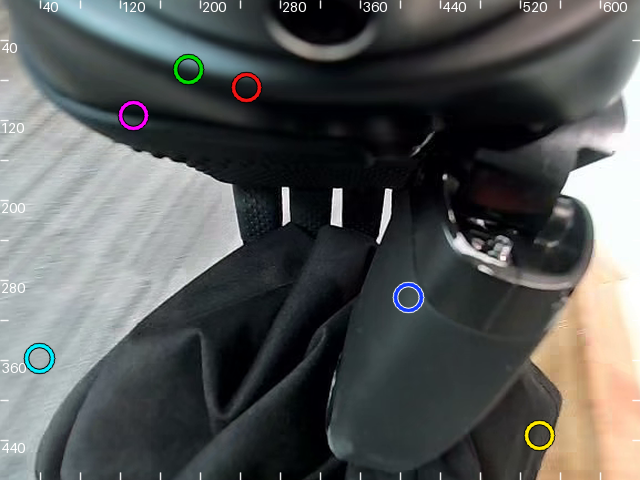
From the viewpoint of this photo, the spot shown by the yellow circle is 97 mm away.
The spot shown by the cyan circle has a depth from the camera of 479 mm.
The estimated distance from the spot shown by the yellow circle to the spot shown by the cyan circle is 597 mm.
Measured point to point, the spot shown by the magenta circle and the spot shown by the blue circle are 58 mm apart.
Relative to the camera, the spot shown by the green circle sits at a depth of 50 mm.
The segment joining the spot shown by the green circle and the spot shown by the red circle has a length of 8 mm.
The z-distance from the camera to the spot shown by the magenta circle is 58 mm.
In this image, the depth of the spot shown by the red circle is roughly 51 mm.
